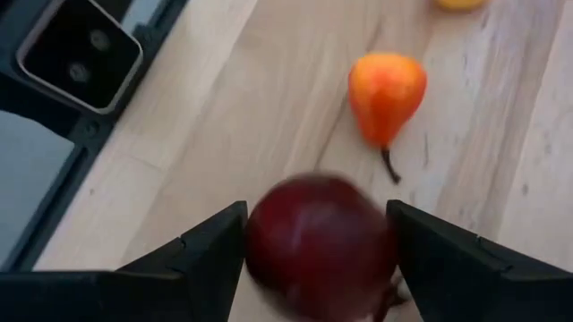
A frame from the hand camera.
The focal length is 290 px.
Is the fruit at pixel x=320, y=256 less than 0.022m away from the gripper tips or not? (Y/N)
N.

